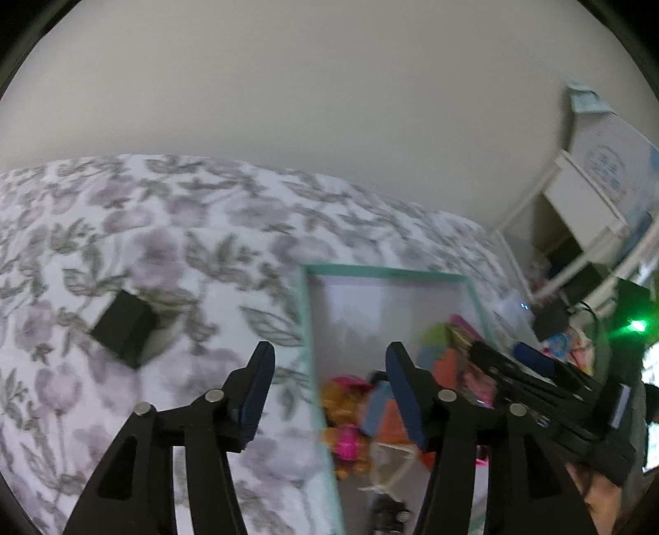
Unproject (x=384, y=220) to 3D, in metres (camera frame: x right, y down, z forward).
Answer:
(0.079, -0.088, 0.345)

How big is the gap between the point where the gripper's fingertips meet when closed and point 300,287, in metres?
0.087

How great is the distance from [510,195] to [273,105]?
501 millimetres

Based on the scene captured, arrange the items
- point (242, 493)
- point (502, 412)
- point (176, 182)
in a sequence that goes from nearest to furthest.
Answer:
point (502, 412) → point (242, 493) → point (176, 182)

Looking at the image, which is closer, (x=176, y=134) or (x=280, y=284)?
(x=280, y=284)

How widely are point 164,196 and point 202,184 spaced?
52mm

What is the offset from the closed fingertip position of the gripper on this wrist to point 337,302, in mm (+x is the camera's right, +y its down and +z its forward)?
(9, -16, 111)

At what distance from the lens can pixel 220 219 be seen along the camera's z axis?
25.2 centimetres

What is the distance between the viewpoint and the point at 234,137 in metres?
0.298

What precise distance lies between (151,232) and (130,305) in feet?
0.317

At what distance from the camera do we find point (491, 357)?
0.156 meters

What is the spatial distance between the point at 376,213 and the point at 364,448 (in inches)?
11.71

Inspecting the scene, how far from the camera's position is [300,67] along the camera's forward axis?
233mm

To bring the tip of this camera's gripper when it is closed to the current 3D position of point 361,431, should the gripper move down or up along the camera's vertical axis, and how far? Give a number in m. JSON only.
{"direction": "down", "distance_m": 0.063}

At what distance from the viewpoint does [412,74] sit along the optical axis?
0.805ft

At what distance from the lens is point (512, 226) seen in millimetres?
509

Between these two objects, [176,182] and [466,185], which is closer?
[176,182]

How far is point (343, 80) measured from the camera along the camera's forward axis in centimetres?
25.4

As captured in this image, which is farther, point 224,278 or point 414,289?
point 414,289

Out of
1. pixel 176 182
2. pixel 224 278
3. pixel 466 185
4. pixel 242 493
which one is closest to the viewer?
pixel 242 493

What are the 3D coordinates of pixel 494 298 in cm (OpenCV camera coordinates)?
(27.0, 2.5, 34.8)

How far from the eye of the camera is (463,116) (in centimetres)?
29.4

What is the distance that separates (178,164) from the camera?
0.277 metres

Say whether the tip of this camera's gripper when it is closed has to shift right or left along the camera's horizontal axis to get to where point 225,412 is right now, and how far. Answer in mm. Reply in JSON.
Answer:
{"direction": "left", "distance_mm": 30}

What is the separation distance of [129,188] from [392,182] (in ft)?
1.300

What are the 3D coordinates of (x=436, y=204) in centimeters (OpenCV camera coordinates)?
(20.5, -14.9, 43.5)

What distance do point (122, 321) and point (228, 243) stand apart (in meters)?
0.128
